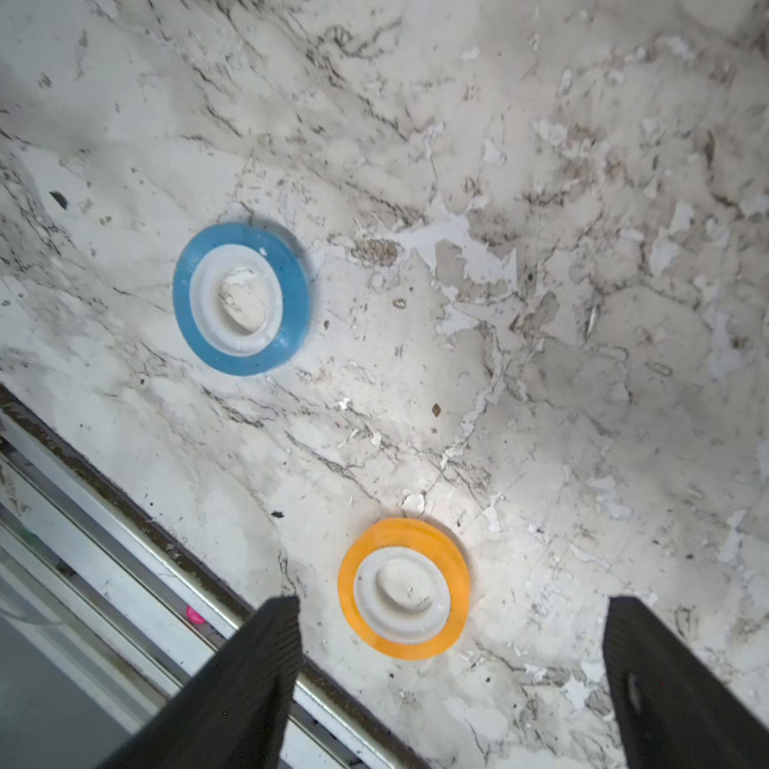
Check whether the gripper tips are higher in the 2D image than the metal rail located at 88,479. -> No.
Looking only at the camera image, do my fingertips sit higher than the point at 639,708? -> Yes.
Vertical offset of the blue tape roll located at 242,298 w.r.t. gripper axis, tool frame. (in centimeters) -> Up 4 cm.
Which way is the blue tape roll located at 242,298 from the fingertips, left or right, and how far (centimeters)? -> Left 8 cm.
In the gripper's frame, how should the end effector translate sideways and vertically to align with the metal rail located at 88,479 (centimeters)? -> Left 17 cm and down 4 cm.
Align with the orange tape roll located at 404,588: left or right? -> Left.
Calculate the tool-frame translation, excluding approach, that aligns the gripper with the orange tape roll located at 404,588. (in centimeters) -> Left 2 cm and down 6 cm.
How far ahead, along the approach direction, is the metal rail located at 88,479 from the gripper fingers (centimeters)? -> 10 cm.
